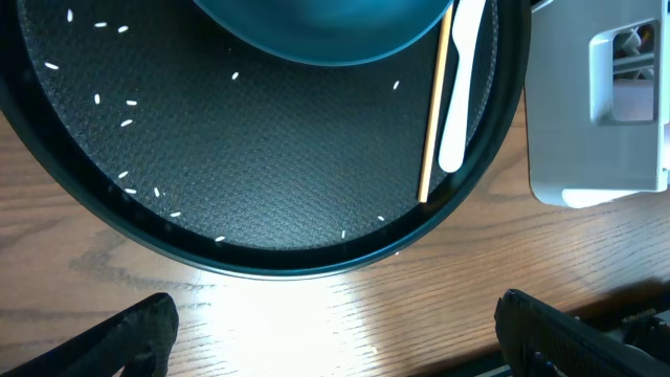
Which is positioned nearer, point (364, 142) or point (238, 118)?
point (238, 118)

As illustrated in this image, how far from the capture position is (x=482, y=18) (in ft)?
0.89

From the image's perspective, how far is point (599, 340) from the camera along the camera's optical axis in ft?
0.21

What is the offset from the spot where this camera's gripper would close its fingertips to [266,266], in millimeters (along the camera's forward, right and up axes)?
(149, -50, -22)

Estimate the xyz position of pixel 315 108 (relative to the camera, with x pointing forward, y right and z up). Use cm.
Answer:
(25.0, -1.6, 5.9)

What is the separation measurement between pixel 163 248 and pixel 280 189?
8.7 cm

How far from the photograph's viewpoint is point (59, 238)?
0.726 feet

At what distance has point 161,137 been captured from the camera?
0.23 meters

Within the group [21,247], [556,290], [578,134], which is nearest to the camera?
[21,247]

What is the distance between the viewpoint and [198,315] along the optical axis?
0.25m

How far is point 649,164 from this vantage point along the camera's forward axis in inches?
8.62

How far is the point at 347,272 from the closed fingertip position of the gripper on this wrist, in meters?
0.19

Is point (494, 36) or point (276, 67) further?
point (494, 36)

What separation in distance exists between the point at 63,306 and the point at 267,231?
14.4cm

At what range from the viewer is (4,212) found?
0.21 m

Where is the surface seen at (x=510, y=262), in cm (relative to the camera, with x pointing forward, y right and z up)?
(32.1, 16.3, -7.0)

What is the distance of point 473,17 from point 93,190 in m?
0.30

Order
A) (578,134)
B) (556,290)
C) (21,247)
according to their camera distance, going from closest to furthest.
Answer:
(21,247) → (578,134) → (556,290)

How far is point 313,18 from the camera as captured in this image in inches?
9.39

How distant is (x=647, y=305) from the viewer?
36.6 cm

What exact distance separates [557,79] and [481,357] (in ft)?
0.85

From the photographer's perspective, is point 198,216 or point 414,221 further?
point 414,221

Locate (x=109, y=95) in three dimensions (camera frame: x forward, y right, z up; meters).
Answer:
(0.213, -0.145, 0.059)

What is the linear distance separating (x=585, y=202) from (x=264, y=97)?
11.08 inches

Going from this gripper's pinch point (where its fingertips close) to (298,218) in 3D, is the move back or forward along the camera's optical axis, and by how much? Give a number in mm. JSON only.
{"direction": "forward", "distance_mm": 161}

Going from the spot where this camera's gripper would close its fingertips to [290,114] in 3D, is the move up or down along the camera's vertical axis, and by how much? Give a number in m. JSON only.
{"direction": "up", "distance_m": 0.087}

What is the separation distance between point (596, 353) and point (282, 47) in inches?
7.87
